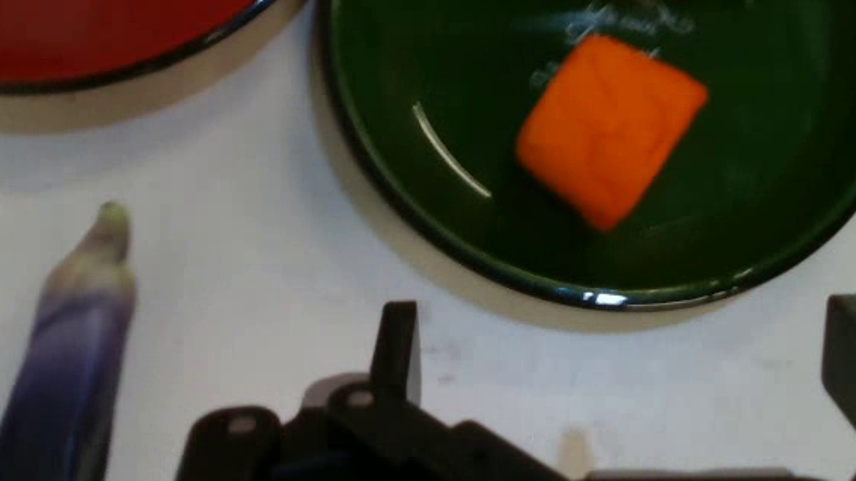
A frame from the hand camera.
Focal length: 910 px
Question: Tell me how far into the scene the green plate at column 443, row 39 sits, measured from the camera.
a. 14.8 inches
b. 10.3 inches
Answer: a

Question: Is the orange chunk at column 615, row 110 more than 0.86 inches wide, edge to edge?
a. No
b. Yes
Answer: b

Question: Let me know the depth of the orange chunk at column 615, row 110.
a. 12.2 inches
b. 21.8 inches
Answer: a

